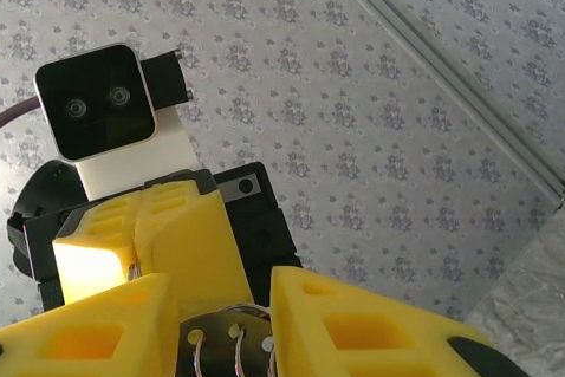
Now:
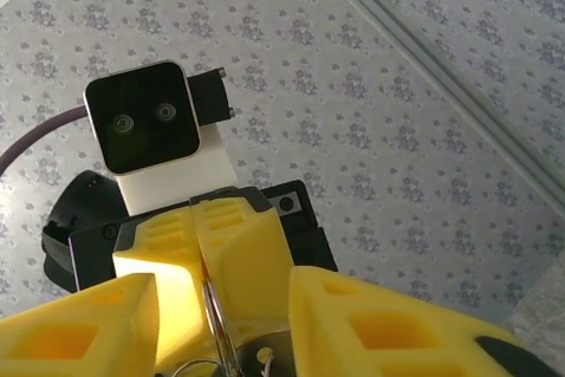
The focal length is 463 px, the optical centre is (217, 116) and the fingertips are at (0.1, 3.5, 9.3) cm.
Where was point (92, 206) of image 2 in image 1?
[59, 194]
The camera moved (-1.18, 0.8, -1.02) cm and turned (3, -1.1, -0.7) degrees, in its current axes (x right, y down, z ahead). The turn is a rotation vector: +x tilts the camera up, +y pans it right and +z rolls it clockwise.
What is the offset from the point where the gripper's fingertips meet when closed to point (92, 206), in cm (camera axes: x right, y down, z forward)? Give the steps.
In image 1: (59, 194)
Lens distortion: small
Corrected for the turn = (59, 194) rotated by (-3, 1.1, 0.7) degrees = (66, 217)
Disparity in x = 66 - 92 = -26 px
Pixels from centre = 66 - 217 = -151 px
Depth = (focal length * move right - pixels from centre * move ahead) / disparity = (463 * (-1.18) - (-151) * (-1.02)) / (-26) = (-546.34 - 154.02) / (-26) = -700.36 / (-26) = 26.9 cm
Right of the camera = (x - centre x) * depth / focal length = (92 - 217) * 26.9 / 463 = -7.3 cm
Down from the camera = (y - centre y) * depth / focal length = (206 - 116) * 26.9 / 463 = 5.2 cm
Offset = (right, down, depth) - fingertips = (-7.3, 5.2, 26.9) - (0.1, 3.5, 9.3) = (-7.4, 1.7, 17.6) cm
Would the fingertips close on that exact spot? no
